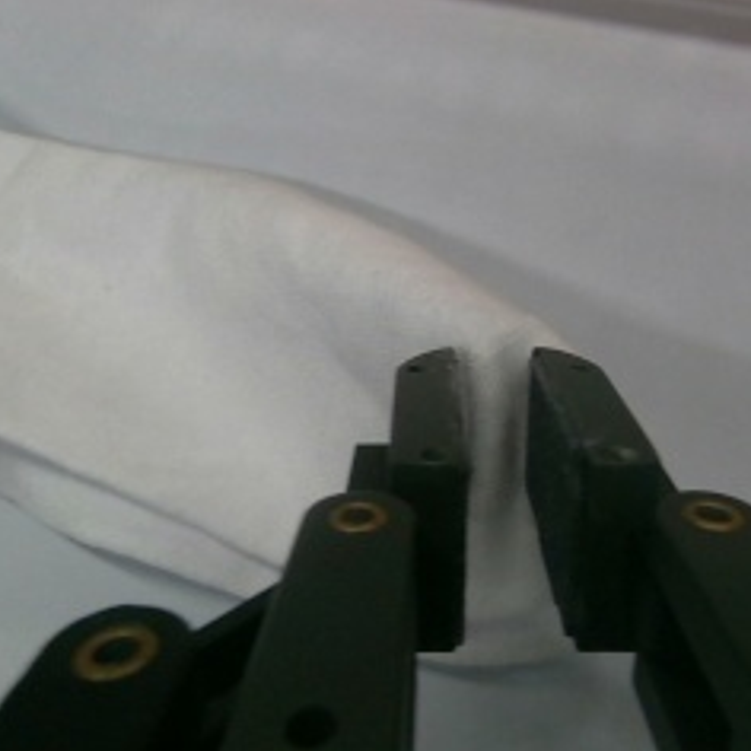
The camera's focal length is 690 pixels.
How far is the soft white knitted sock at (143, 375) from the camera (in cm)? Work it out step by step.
True size ≈ 8.5 cm
Edges: (84, 538), (219, 170)
Size in the image = √((219 - 84)² + (538 - 170)²) = 392 px
Depth = focal length × true size / size in the image = 690 × 8.5 / 392 = 15.0 cm
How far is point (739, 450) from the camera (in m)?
0.13
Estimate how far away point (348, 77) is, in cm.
17.5
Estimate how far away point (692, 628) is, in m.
0.06
